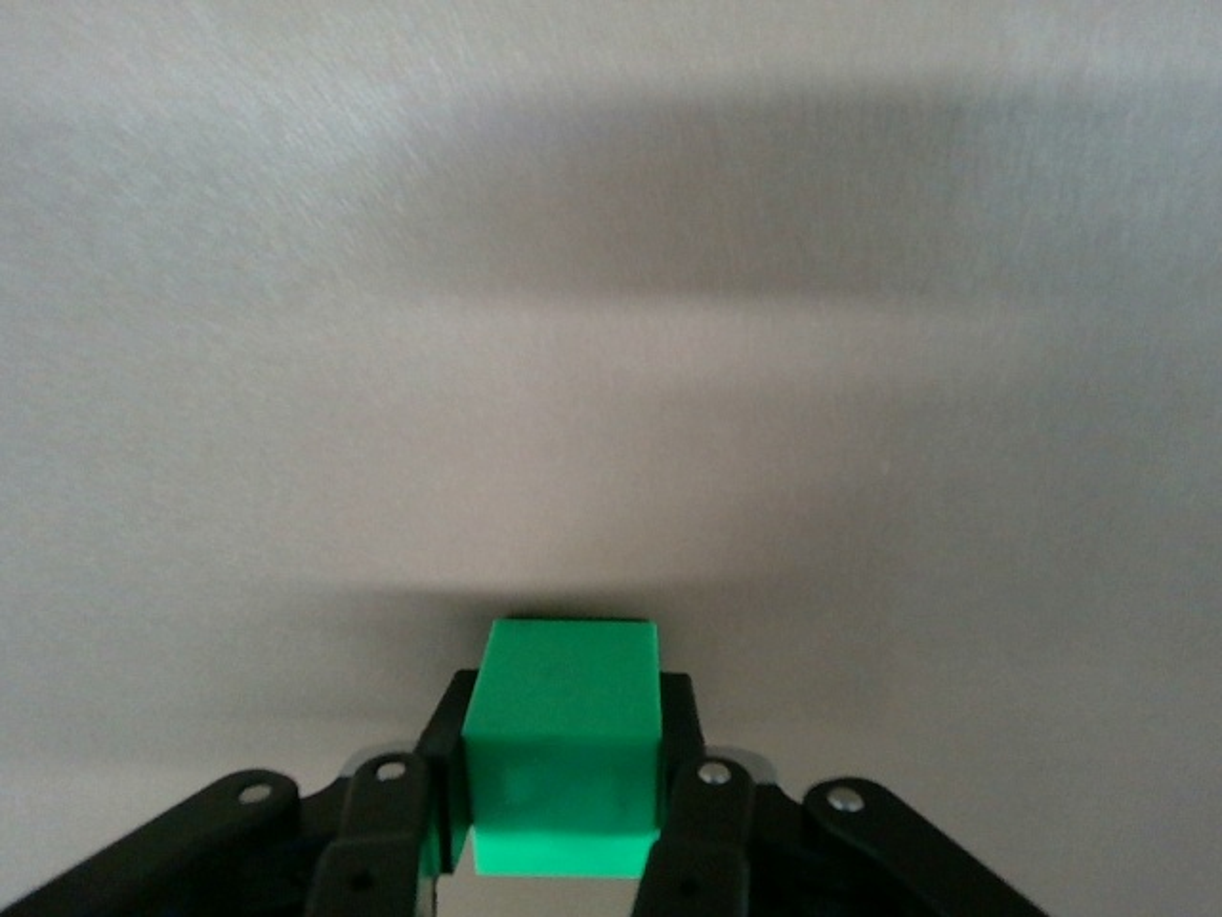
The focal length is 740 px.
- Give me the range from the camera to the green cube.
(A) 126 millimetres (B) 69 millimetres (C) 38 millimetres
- A
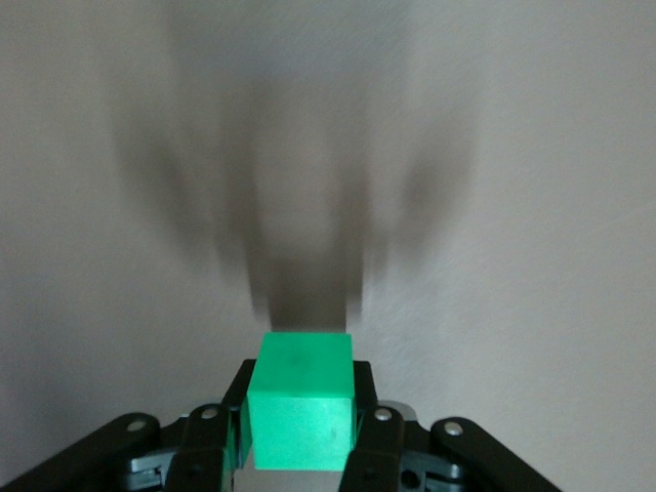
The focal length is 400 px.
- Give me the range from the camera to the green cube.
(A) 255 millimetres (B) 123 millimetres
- B
